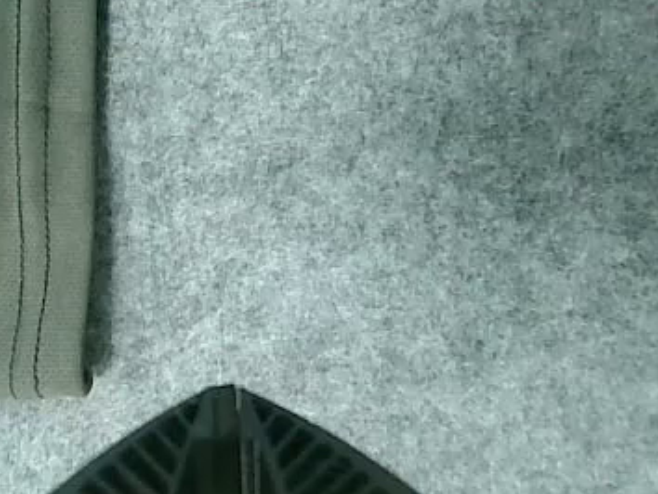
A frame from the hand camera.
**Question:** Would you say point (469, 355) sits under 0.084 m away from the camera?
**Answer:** nope

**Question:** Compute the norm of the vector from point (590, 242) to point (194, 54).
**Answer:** 0.107 m

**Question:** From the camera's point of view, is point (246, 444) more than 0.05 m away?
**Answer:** yep

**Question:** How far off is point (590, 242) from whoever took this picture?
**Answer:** 0.202 m

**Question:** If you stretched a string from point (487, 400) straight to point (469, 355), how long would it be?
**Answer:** 0.012 m

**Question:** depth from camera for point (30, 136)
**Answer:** 0.206 m

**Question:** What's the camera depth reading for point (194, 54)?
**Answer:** 0.210 m

